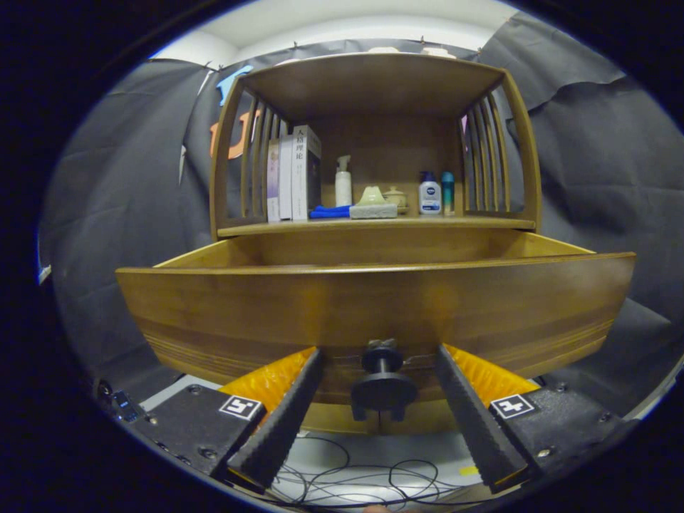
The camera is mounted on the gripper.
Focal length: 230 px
Q1. Check if the pale sponge-like block at pixel 373,210 is closer to camera than the blue cloth at pixel 329,211.
A) Yes
B) No
A1. A)

Q2. The wooden drawer at pixel 375,306 closer than the white pump bottle at pixel 343,182?
A) No
B) Yes
A2. B)

Q3. Work out how far the countertop stand books at pixel 294,174 is from the camera's viewpoint.
A) 50.2cm
B) 98.7cm
A3. A)

Q4. distance the dark round knob at pixel 383,385 and the blue cloth at pixel 329,211
A) 162.7cm
B) 25.2cm
C) 87.4cm
D) 47.0cm
A4. D)

Q5. Say how much deeper pixel 298,229 sits than the dark round knob at pixel 383,385.
A) 23.2cm
B) 41.7cm
C) 12.9cm
D) 7.2cm
A5. A)

Q6. Please tell me the depth of pixel 244,117 as seen from the camera.
A) 41.9cm
B) 85.4cm
A6. B)

Q7. Looking at this photo, what's the depth of pixel 562,204?
A) 29.9cm
B) 56.4cm
C) 15.8cm
D) 106.7cm
A7. B)

